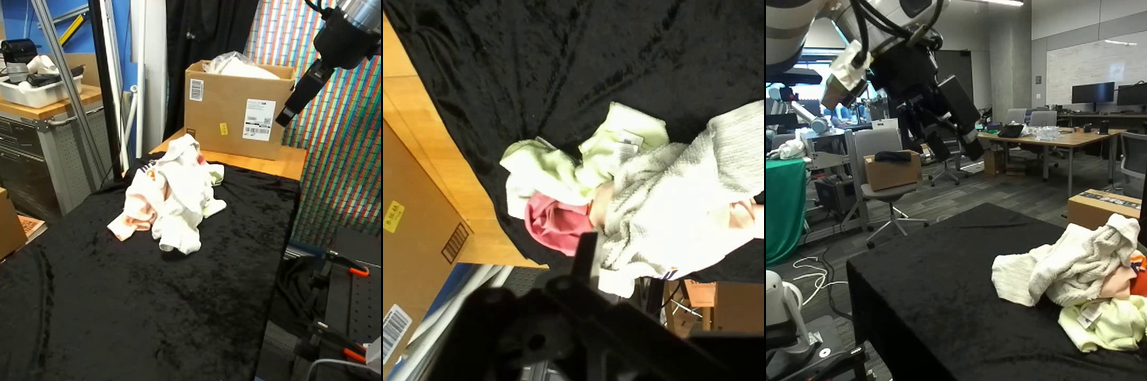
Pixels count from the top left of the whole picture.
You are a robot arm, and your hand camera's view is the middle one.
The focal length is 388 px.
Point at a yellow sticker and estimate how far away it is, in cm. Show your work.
Pixel: (393, 217)
Opposite edges: (386, 230), (399, 203)
Apparent span = √((399 − 386)² + (230 − 203)²) = 30 px
Actual span ≈ 4.6 cm
Distance from the camera = focal length × actual span ÷ apparent span = 388 × 4.6 ÷ 30 = 59.5 cm
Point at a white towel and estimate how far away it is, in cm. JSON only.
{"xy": [672, 190], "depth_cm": 46.0}
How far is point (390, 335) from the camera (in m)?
0.59
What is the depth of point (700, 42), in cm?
45.6
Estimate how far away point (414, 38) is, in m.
0.51
